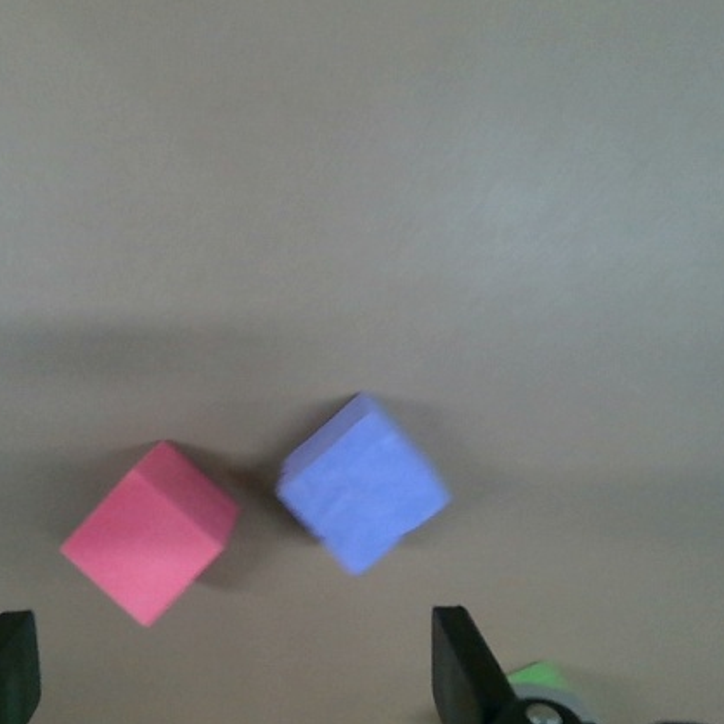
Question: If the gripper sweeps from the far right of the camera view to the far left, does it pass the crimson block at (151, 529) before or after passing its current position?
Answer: After

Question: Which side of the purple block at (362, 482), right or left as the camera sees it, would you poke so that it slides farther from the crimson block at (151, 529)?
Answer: Left

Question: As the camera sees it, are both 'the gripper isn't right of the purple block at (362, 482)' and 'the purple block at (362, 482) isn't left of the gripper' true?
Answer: Yes

